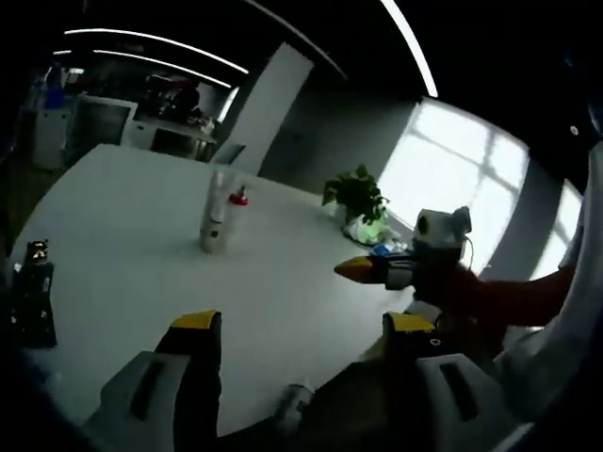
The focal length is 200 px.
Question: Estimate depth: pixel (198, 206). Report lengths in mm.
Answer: Around 552 mm.

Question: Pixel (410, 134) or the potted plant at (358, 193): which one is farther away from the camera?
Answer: Pixel (410, 134).

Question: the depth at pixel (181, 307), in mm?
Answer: Around 247 mm.

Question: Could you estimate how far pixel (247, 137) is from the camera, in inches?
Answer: Around 104.5 in.

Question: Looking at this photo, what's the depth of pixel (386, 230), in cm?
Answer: Around 122.8 cm.

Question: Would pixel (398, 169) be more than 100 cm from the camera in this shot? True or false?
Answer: True.

